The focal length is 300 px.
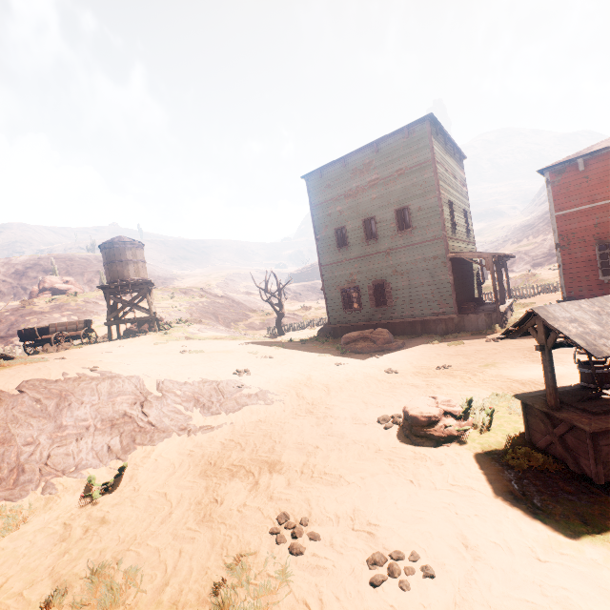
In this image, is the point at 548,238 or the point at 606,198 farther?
the point at 548,238

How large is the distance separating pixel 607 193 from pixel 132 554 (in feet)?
61.9

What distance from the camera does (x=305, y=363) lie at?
12.4m

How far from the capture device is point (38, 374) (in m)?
8.01

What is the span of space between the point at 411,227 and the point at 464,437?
13013 mm

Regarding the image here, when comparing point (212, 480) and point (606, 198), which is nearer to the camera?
point (212, 480)

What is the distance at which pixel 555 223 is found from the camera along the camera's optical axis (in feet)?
45.7

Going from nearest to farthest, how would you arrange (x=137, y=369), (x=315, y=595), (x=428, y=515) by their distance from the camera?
(x=315, y=595)
(x=428, y=515)
(x=137, y=369)

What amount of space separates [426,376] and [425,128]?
12847 mm

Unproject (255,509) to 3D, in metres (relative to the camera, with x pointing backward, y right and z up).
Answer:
(-4.66, -0.75, -3.13)

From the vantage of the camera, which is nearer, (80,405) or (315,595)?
(315,595)

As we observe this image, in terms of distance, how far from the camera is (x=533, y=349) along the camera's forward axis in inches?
416

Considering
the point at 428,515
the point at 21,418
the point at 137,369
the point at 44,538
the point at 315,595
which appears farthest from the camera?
the point at 137,369

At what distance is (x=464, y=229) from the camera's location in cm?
1950

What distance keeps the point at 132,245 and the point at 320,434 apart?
61.5ft

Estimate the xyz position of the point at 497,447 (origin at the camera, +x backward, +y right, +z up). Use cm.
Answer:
(-525, 330, -245)

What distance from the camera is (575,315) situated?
170 inches

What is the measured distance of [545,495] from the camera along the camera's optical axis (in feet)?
13.2

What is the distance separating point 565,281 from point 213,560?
56.1ft

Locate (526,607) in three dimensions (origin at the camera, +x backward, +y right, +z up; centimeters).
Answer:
(-274, 199, -272)

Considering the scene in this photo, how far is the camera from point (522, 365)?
907 cm

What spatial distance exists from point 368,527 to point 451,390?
5418 millimetres

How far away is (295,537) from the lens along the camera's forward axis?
3.95 m
